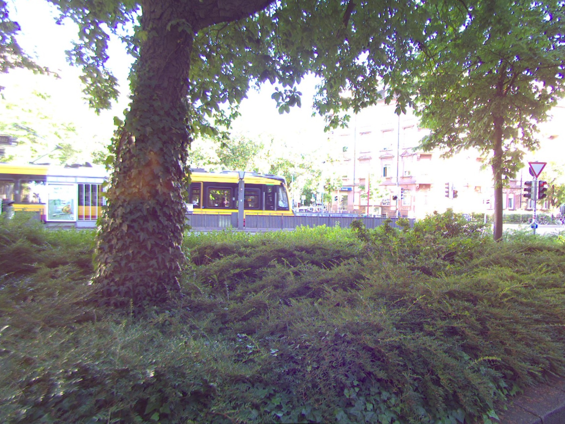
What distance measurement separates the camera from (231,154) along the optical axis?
37.5m

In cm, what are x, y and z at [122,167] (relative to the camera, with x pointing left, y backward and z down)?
(152, -338, -40)

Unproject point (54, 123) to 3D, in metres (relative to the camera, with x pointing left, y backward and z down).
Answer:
(22.67, -35.87, -8.46)

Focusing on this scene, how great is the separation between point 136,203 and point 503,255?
561 cm

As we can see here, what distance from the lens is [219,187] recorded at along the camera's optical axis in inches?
843

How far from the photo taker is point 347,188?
51021 mm

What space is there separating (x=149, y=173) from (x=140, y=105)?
62 cm

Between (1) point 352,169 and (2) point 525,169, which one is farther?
(1) point 352,169

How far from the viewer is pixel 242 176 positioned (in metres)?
21.8

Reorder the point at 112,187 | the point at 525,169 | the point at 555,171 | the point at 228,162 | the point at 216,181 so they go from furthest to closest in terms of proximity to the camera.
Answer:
1. the point at 555,171
2. the point at 228,162
3. the point at 216,181
4. the point at 525,169
5. the point at 112,187

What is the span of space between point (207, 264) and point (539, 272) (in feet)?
13.8

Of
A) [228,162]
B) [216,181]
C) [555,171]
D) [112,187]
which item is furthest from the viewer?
[555,171]

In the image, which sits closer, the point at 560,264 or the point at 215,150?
the point at 560,264

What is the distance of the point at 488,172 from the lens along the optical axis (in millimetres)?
9539

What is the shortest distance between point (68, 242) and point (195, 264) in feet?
7.06

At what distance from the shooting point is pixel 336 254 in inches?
220

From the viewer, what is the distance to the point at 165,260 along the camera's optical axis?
11.6 feet

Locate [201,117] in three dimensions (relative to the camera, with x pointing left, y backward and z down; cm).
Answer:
(96, -417, -107)

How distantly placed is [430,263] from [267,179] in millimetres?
17912

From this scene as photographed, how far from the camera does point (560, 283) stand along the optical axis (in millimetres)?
3942

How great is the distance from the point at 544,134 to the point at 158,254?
57.3 meters

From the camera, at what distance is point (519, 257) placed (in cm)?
559

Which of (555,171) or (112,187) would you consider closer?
(112,187)
